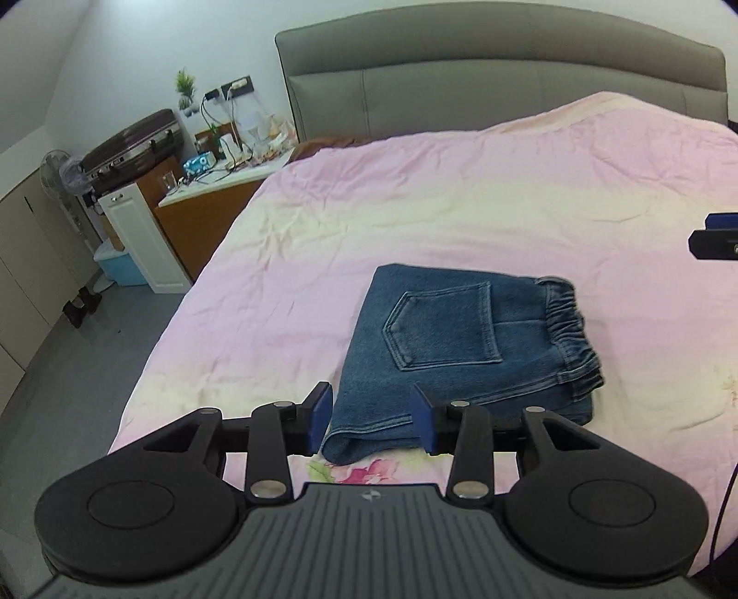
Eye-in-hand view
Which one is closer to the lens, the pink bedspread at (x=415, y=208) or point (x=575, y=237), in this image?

point (x=575, y=237)

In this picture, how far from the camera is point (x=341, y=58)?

39.8 inches

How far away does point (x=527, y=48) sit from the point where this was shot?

32.4 inches

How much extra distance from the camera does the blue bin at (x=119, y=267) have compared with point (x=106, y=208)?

17.9 inches

